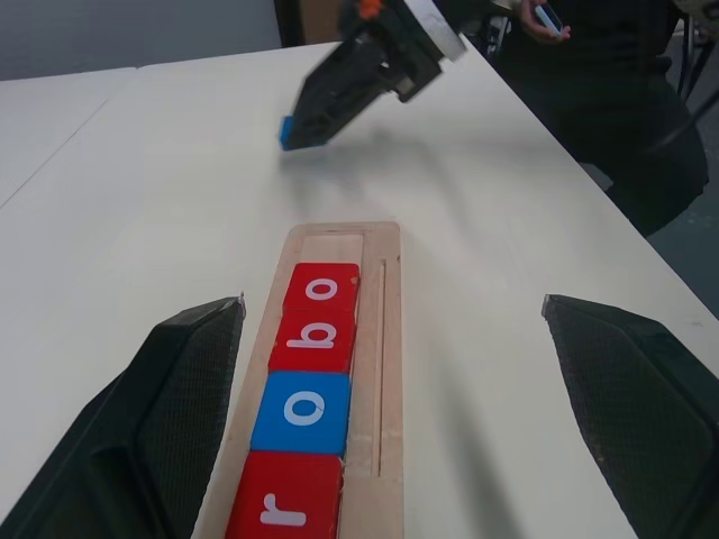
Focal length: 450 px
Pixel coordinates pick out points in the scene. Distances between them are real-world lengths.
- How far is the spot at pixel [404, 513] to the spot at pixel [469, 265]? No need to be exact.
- 12 centimetres.
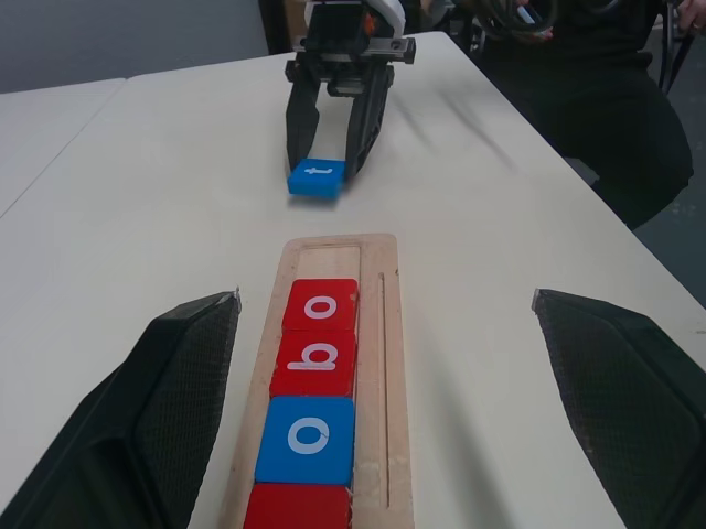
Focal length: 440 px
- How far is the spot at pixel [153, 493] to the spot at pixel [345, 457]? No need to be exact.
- 9 centimetres.
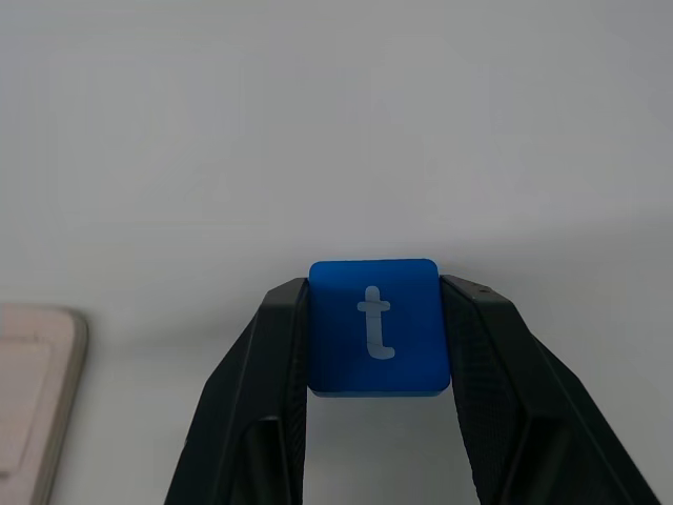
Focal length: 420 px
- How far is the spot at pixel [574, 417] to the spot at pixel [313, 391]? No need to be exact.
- 5 centimetres.
